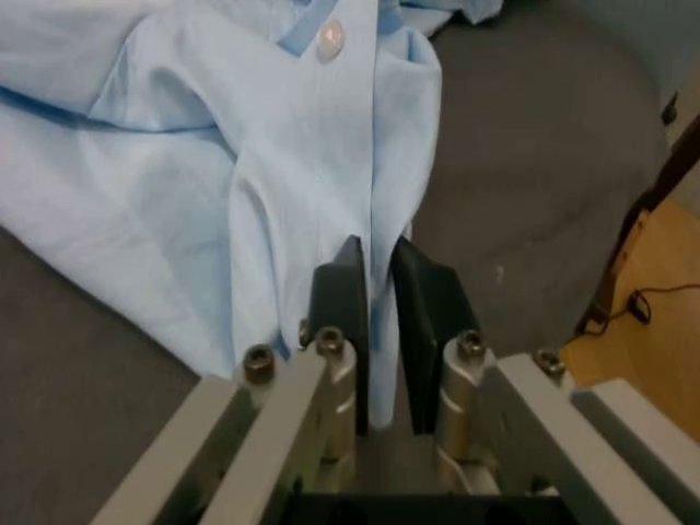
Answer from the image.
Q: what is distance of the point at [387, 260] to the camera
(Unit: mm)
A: Looks like 140 millimeters.
